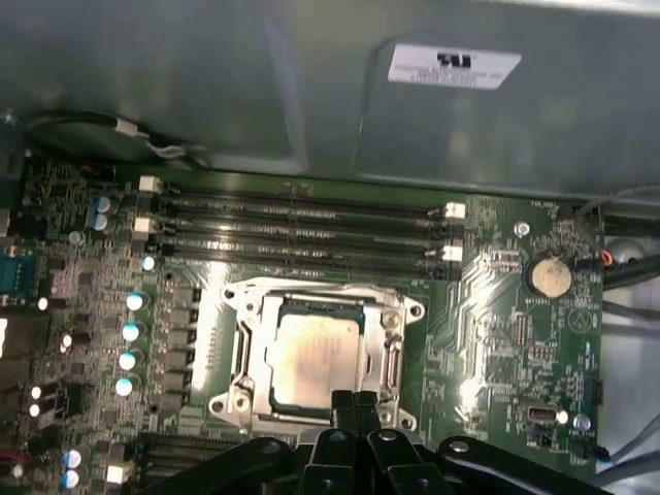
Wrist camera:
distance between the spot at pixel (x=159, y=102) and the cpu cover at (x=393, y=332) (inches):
6
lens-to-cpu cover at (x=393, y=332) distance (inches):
8
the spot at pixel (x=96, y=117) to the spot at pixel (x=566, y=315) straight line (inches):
9
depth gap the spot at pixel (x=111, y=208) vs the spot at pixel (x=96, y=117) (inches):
2
